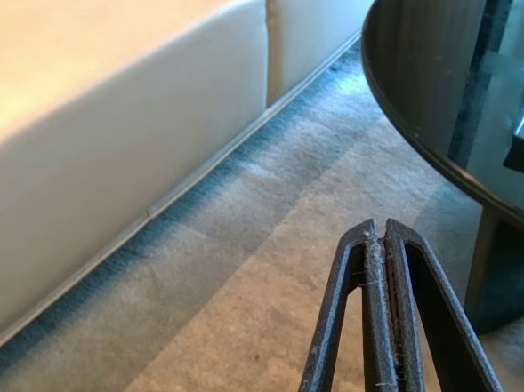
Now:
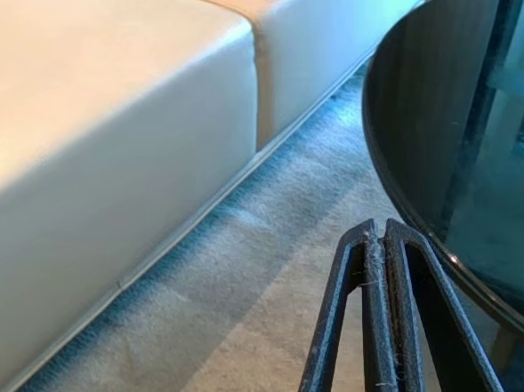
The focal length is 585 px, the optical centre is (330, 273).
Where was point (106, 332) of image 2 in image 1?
[133, 262]
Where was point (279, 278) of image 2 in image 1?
[287, 219]
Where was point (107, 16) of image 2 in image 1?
out of view
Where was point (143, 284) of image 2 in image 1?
[165, 224]
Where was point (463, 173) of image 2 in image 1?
[446, 94]
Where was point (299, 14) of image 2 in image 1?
out of view
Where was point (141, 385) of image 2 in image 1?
[166, 305]
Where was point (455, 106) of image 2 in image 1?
[441, 45]
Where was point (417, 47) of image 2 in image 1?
[409, 1]
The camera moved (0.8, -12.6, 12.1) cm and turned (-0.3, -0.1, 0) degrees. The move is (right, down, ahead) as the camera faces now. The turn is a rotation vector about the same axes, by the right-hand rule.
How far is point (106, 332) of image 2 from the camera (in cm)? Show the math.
In image 1: (133, 262)
Lens distortion: small
With the camera's turn undone = (133, 262) rotated by (0.3, 0.1, 0) degrees = (134, 259)
Disparity in y = 259 - 332 = -73 px
Pixels from centre = 259 - 273 = -14 px
Depth = (focal length * move down - pixels from centre * move ahead) / disparity = (585 * (-12.6) - (-14) * 12.1) / (-73) = (-7371 - (-169.4)) / (-73) = -7201.6 / (-73) = 98.7 cm
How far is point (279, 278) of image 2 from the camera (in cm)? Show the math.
In image 1: (287, 219)
Lens distortion: small
With the camera's turn undone = (287, 219) rotated by (0.3, 0.1, 0) degrees = (288, 216)
Disparity in y = 216 - 278 = -62 px
Pixels from centre = 216 - 273 = -57 px
Depth = (focal length * move down - pixels from centre * move ahead) / disparity = (585 * (-12.6) - (-57) * 12.1) / (-62) = (-7371 - (-689.7)) / (-62) = -6681.3 / (-62) = 107.8 cm
